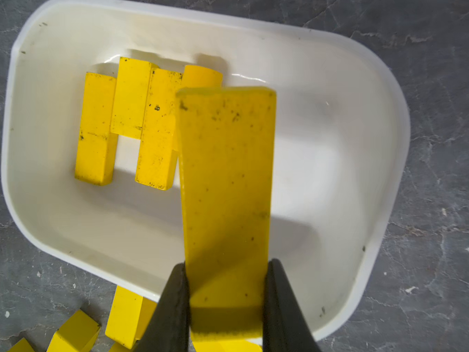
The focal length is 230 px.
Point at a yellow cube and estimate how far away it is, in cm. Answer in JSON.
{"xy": [74, 340], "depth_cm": 22.0}
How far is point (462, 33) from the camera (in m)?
0.16
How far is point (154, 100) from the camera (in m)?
0.19
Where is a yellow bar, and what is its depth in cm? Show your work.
Location: (224, 119)
Opposite edges: (226, 88), (229, 338)
Size in pixels = sqrt((229 - 226)^2 + (338 - 88)^2) = 250 px
Physical size ≈ 8.4 cm
Distance from the camera = focal length * physical size / size in pixels = 230 * 8.4 / 250 = 7.7 cm
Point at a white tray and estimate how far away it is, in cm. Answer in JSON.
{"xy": [111, 228], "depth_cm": 19.6}
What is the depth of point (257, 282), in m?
0.08
